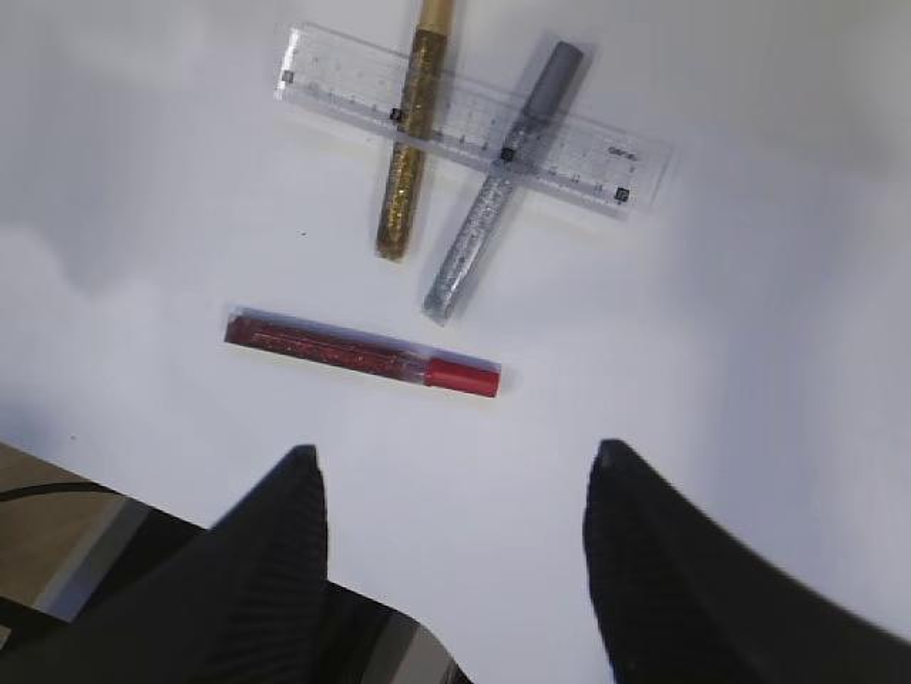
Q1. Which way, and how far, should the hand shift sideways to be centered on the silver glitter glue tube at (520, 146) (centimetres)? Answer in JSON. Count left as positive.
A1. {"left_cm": -3.3}

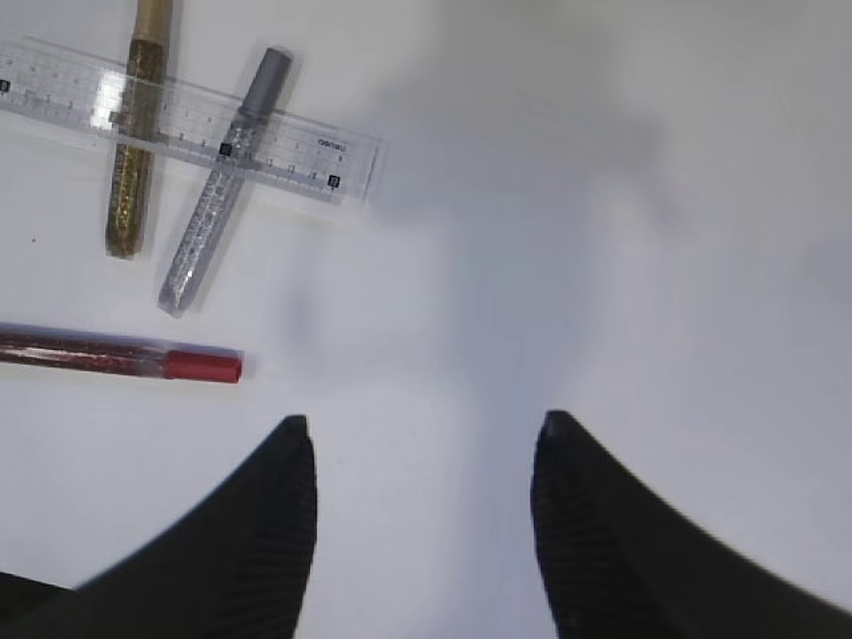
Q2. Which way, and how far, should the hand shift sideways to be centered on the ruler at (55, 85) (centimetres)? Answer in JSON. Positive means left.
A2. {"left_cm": 16.5}

